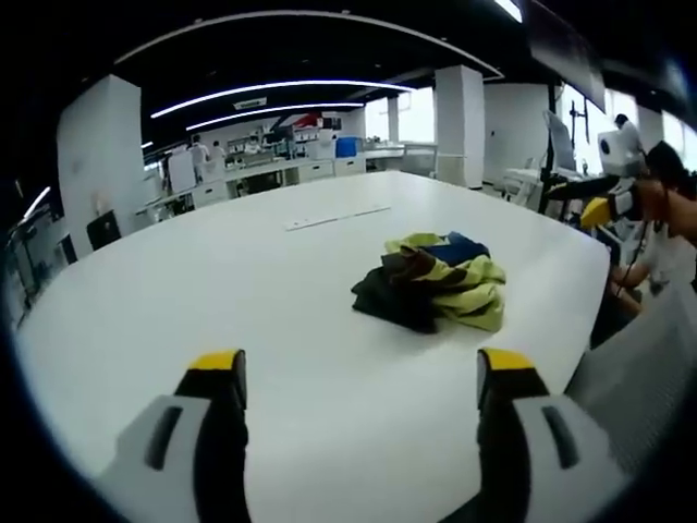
the depth at the spot at pixel 437,224? Give it in centimeters. -> 51.6 centimetres
Along the viewing direction, how far away is the spot at pixel 248,356? Give it in centimeters. -> 21.9 centimetres
Looking at this photo, what's the depth of the spot at pixel 333,257? Give it in centimeters. -> 40.4 centimetres
The spot at pixel 211,295 is how far from the camera? Give it in centimeters. -> 31.5 centimetres
Is the distance from the camera to the spot at pixel 265,393 greater than the distance to the spot at pixel 391,319? (yes/no) -> no
Q: distance between the spot at pixel 248,356 and the spot at pixel 333,257? Give it in centimeters. -> 22.9 centimetres
Between the spot at pixel 437,224 and the spot at pixel 265,393, what's the distance? Give it in centimeters. -> 48.0 centimetres
What's the distance to the spot at pixel 396,371 from the camera position? Give it in centimeters. -> 20.1 centimetres
